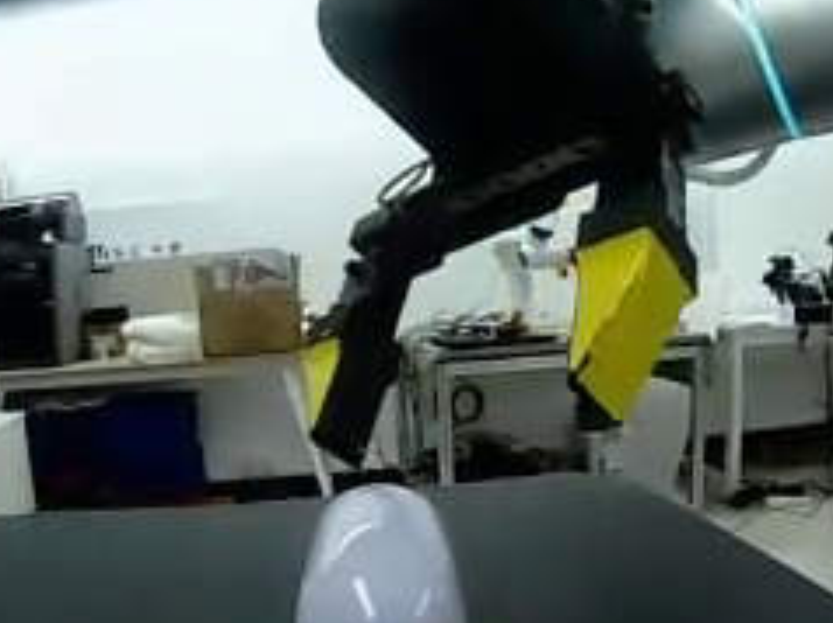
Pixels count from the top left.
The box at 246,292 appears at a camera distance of 2414mm.
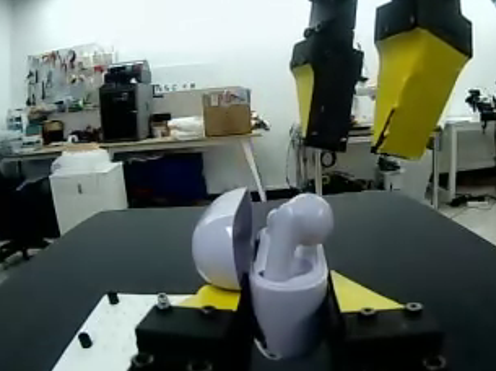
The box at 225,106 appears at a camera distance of 2413mm.
